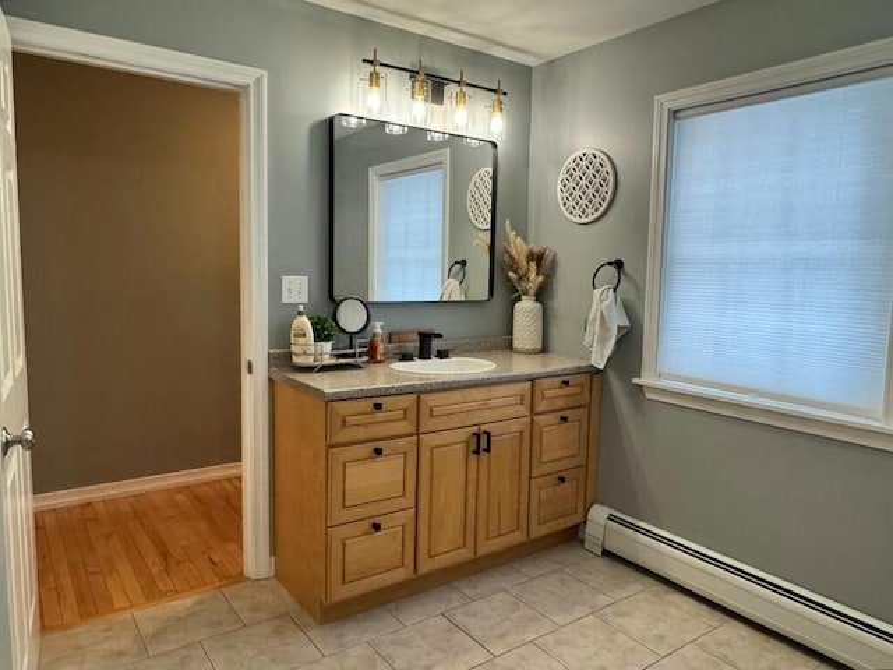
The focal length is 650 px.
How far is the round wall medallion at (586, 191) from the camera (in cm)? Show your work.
Edge pixels: (586, 147), (586, 225)
Actual size ≈ 36.0 cm
Size in the image = 225 − 147 = 78 px
Depth = focal length × actual size / size in the image = 650 × 36.0 / 78 = 300.0 cm
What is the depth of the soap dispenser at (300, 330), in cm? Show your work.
Edge pixels: (300, 304), (303, 363)
Actual size ≈ 22.9 cm
Size in the image = √((303 − 300)² + (363 − 304)²) = 59 px
Depth = focal length × actual size / size in the image = 650 × 22.9 / 59 = 252.3 cm
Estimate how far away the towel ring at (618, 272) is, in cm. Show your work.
Edge pixels: (592, 274), (622, 274)
Actual size ≈ 13.6 cm
Size in the image = 622 − 592 = 30 px
Depth = focal length × actual size / size in the image = 650 × 13.6 / 30 = 294.7 cm
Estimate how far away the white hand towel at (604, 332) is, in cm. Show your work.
Edge pixels: (613, 287), (596, 368)
Actual size ≈ 36.4 cm
Size in the image = √((613 − 596)² + (368 − 287)²) = 83 px
Depth = focal length × actual size / size in the image = 650 × 36.4 / 83 = 285.1 cm
